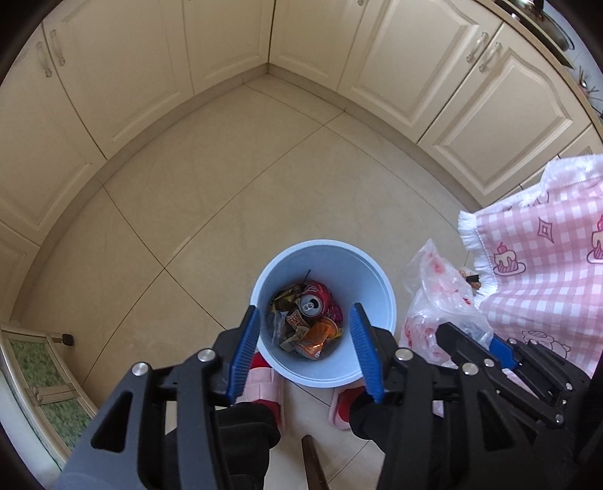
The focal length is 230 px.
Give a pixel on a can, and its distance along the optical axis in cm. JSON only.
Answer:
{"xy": [315, 303], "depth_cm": 51.4}

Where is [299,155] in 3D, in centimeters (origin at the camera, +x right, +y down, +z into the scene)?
(-1.5, -33.3, 75.8)

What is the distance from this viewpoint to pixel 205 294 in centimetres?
56.4

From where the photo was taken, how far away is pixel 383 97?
704 millimetres

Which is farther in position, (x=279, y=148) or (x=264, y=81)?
(x=264, y=81)

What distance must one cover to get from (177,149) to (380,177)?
2.464ft

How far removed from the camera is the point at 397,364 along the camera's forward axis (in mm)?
70

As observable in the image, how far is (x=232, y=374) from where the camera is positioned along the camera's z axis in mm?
70

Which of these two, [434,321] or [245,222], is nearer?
[434,321]

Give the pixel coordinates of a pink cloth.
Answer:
(543, 264)

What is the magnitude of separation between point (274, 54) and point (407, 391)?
122.0 centimetres

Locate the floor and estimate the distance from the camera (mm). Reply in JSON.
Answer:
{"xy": [234, 196], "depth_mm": 667}

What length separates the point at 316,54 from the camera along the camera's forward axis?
694 millimetres

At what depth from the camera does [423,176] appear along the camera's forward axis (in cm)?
83.1

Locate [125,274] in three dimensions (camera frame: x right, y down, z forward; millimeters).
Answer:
(-524, 67, 535)

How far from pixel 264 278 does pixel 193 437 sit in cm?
30.8

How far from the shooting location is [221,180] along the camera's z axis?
0.680 metres

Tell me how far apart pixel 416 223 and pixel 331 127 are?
0.502 metres

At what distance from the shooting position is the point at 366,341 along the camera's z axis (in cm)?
8.8

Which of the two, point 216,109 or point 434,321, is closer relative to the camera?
point 434,321
